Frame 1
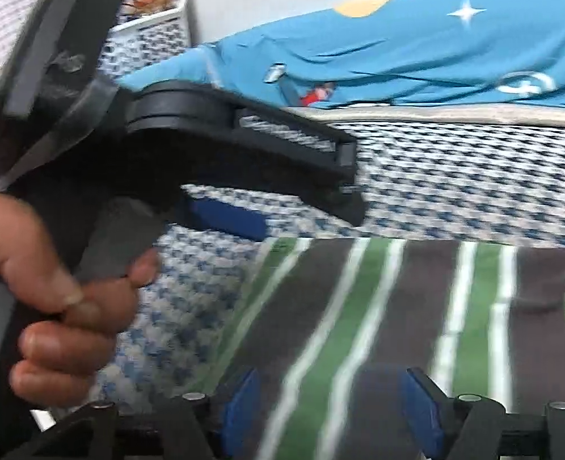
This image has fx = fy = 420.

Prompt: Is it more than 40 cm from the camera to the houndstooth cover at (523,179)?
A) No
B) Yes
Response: A

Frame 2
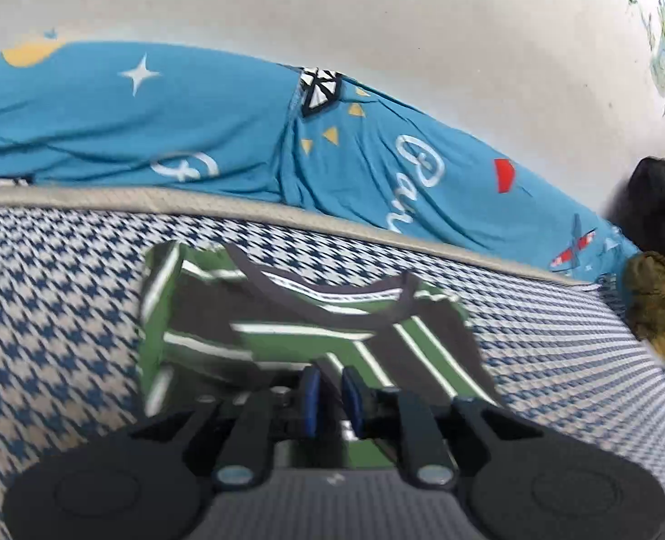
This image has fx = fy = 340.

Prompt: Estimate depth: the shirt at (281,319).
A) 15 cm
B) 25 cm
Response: B

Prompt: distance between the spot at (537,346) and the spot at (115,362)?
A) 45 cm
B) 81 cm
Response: A

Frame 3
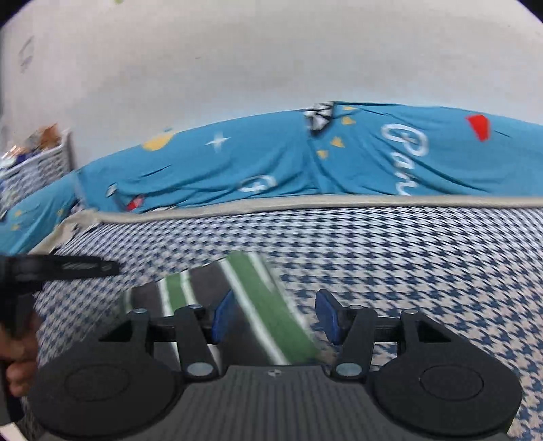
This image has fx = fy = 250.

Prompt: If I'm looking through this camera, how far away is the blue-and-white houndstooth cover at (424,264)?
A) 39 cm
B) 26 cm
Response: B

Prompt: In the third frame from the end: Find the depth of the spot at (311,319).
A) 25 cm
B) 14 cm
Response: A

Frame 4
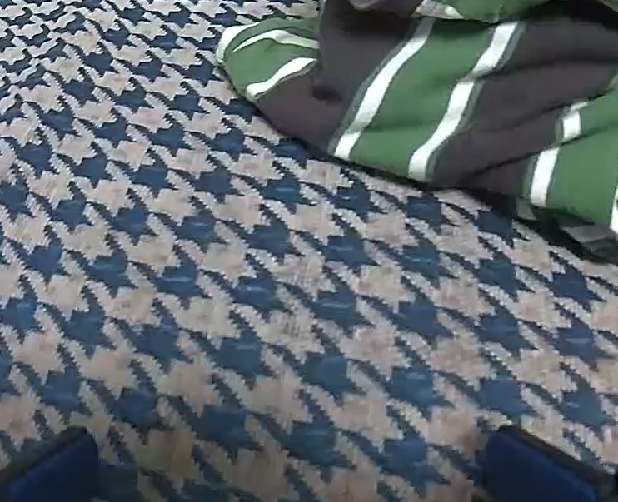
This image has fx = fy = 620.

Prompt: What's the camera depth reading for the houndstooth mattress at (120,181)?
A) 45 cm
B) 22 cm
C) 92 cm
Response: B

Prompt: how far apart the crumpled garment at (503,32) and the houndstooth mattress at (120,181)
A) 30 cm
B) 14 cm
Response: B

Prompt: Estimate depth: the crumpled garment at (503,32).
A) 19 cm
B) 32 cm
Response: A

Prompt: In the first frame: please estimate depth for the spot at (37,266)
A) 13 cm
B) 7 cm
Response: A

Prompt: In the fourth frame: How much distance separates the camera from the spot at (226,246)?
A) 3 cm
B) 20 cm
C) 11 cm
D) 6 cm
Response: B

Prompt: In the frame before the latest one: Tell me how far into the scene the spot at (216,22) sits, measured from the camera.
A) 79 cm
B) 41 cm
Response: B

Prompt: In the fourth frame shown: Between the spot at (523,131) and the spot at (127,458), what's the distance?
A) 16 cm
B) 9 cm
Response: A

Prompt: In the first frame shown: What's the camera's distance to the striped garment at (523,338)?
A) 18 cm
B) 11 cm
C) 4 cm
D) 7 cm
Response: A

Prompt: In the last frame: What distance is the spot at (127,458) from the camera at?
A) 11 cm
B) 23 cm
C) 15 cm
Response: C

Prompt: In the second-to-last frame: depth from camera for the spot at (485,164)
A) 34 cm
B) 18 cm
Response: A

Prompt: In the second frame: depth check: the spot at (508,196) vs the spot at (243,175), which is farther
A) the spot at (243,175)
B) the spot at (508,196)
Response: B

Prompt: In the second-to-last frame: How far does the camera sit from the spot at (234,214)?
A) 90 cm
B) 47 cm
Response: B

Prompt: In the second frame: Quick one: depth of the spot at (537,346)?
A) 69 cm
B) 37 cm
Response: B

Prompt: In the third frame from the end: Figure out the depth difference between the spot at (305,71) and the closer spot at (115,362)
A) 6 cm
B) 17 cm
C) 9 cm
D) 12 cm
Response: B

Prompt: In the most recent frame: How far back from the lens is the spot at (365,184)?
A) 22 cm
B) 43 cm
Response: A

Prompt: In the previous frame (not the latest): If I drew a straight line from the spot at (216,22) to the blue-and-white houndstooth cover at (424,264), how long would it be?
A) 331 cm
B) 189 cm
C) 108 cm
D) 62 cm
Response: D

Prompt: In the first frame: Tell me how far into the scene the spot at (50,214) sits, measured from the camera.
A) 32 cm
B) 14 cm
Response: B

